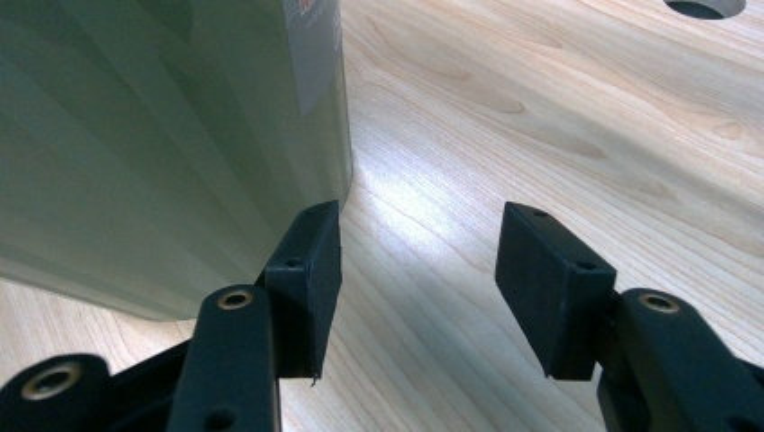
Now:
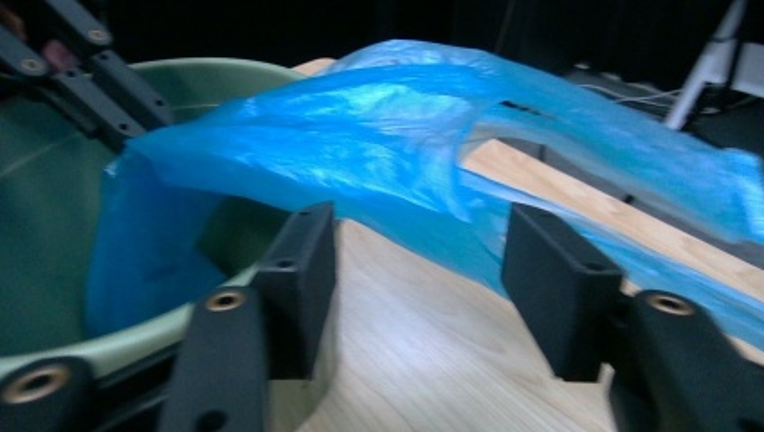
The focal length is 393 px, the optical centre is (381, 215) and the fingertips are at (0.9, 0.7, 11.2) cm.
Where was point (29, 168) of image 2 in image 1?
out of view
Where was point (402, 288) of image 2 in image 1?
[439, 87]
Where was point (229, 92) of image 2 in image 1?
out of view
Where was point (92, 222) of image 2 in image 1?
out of view
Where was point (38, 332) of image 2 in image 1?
out of view
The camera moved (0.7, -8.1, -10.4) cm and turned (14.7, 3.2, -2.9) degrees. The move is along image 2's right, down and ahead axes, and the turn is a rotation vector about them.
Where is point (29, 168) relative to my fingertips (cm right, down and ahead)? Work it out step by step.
In image 1: out of view, so can't triangulate
Depth by eye ≈ 22.6 cm
Right of the camera ≈ -20.4 cm
Down from the camera ≈ -2.7 cm
From the fingertips = (right, down, depth) − fingertips = (-20.4, -2.7, 22.6) − (0.9, 0.7, 11.2) = (-21.3, -3.4, 11.4) cm
Would the fingertips close on that exact spot? no
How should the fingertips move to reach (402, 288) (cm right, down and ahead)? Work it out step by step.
In image 1: (439, 87)
Lens distortion: small
With the camera's turn undone = (439, 87) rotated by (-14.7, -3.2, 2.9) degrees = (418, 195)
Parallax in y = 195 − 288 = -93 px
Pixels from centre = 195 − 215 = -20 px
Depth = (focal length × move down − pixels from centre × move ahead) ÷ parallax = (393 × (-8.1) − (-20) × (-10.4)) ÷ (-93) = (-3183.3 − 208) ÷ (-93) = -3391.3 ÷ (-93) = 36.5 cm
Right of the camera = (x − centre x) × depth ÷ focal length = (402 − 381) × 36.5 ÷ 393 = 2.0 cm
Down from the camera = (y − centre y) × depth ÷ focal length = (288 − 215) × 36.5 ÷ 393 = 6.8 cm
From the fingertips = (right, down, depth) − fingertips = (2.0, 6.8, 36.5) − (0.9, 0.7, 11.2) = (1.1, 6.1, 25.3) cm
Would the fingertips close on that exact spot? no
